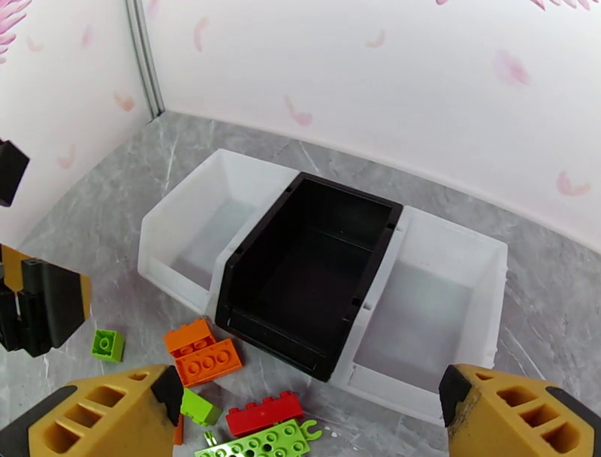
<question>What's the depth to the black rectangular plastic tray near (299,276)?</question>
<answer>Roughly 34.9cm</answer>
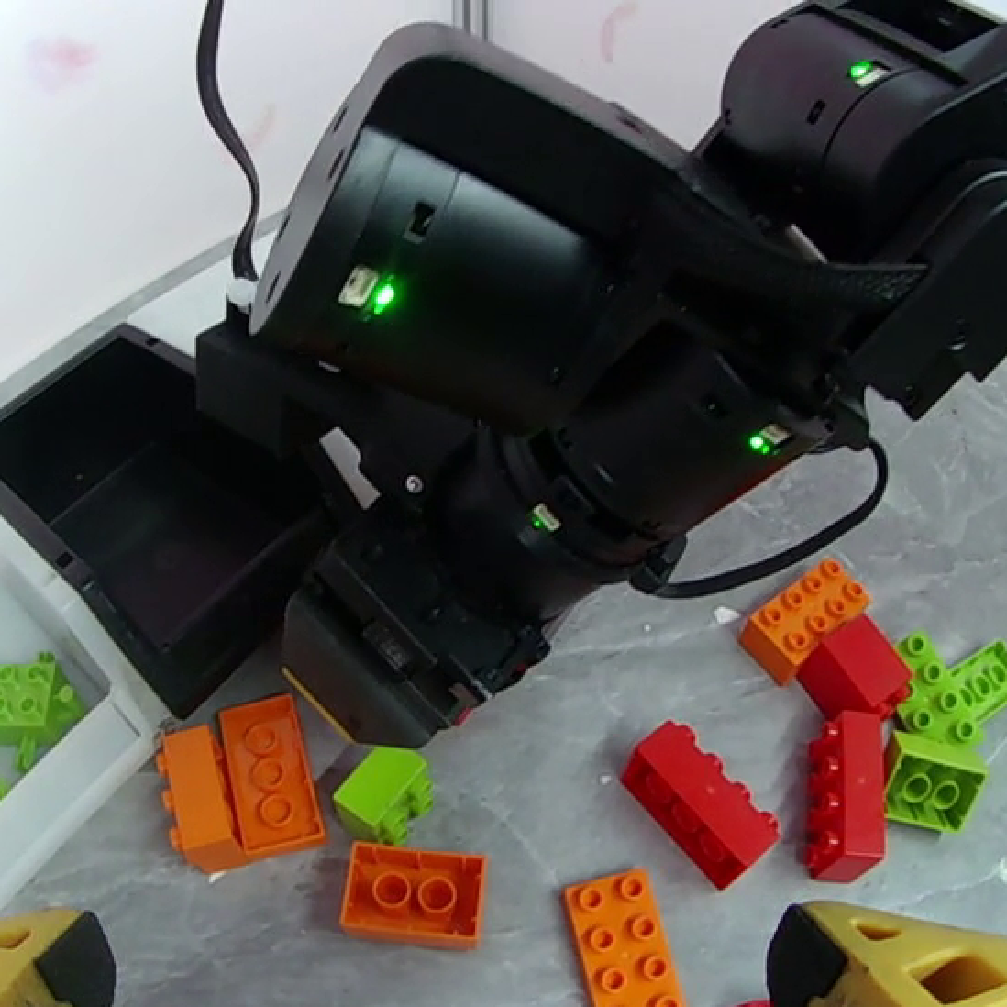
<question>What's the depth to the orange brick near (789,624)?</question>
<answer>Roughly 32.2cm</answer>
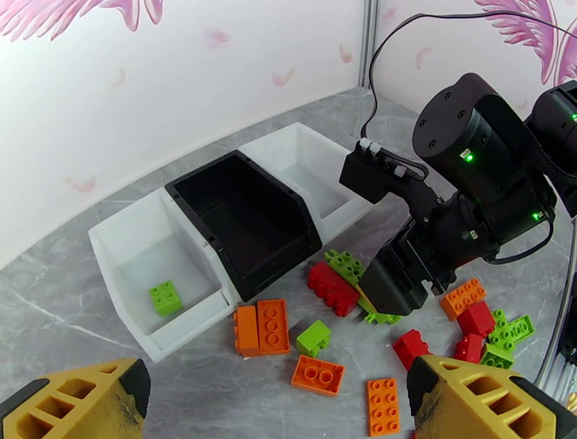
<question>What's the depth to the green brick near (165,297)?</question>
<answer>Roughly 33.6cm</answer>
